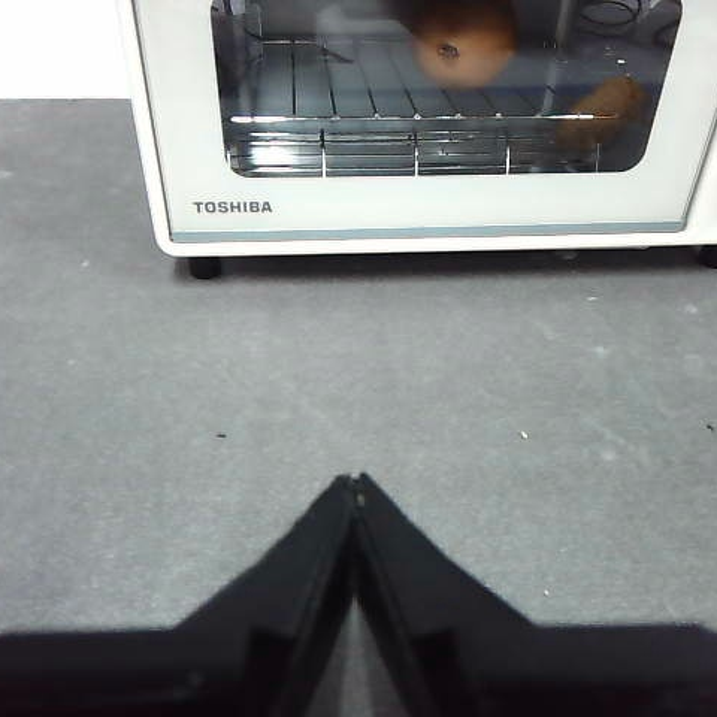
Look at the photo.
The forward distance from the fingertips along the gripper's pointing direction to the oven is 27.7 centimetres.
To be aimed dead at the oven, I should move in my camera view up.
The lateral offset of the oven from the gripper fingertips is 18.6 centimetres right.
